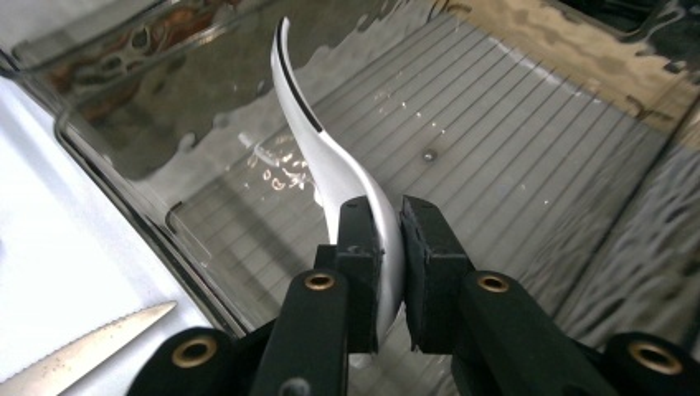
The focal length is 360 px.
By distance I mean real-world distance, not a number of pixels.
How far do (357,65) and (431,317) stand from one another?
0.619 ft

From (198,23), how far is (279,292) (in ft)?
0.41

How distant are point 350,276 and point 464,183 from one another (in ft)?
0.45

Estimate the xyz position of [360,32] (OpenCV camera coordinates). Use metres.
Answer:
(0.006, -0.097, 0.208)

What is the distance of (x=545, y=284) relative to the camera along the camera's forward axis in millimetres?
168

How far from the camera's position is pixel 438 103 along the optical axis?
22.1 cm

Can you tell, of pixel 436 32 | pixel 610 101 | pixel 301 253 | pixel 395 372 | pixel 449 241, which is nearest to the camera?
pixel 449 241

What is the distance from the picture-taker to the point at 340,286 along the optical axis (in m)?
0.07

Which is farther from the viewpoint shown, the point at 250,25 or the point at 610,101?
the point at 610,101

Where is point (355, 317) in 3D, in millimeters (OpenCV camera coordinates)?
(1, 25, 74)

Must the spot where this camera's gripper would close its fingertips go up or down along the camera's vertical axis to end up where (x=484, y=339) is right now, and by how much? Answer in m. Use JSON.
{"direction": "down", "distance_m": 0.016}

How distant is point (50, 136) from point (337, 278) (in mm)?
228

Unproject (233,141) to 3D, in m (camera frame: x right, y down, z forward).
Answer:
(-0.061, -0.030, 0.188)

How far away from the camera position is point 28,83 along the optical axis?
0.13 metres

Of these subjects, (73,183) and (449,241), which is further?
(73,183)

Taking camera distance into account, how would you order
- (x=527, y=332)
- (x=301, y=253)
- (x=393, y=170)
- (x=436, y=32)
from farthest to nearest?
(x=436, y=32) > (x=393, y=170) > (x=301, y=253) > (x=527, y=332)

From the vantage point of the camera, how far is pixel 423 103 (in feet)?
0.72

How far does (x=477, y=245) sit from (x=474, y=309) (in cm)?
12.2

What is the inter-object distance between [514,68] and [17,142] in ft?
1.01

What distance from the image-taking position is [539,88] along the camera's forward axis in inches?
8.96

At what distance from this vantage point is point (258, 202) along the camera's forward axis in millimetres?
188

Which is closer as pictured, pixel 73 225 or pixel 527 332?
pixel 527 332

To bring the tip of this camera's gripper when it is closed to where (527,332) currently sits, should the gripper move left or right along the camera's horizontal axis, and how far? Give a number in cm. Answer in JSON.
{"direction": "right", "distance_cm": 1.9}

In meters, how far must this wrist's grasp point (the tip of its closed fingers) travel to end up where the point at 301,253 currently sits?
0.07

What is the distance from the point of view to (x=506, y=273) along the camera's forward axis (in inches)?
6.73

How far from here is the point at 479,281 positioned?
6.9 centimetres

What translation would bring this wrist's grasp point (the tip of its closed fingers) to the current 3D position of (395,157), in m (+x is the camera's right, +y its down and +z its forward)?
(0.017, -0.029, 0.089)
